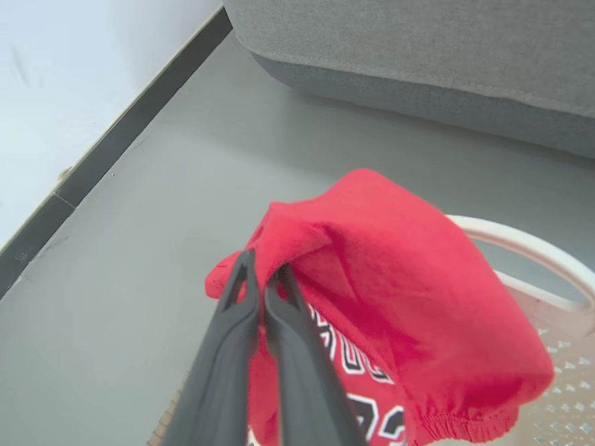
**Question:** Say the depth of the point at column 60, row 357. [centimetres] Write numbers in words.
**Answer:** Forty-two centimetres.

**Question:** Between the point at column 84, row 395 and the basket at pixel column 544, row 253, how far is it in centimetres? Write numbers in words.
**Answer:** Fifty centimetres.

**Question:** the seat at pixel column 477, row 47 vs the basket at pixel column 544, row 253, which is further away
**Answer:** The seat.

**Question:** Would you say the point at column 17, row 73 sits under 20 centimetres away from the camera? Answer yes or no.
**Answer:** No.

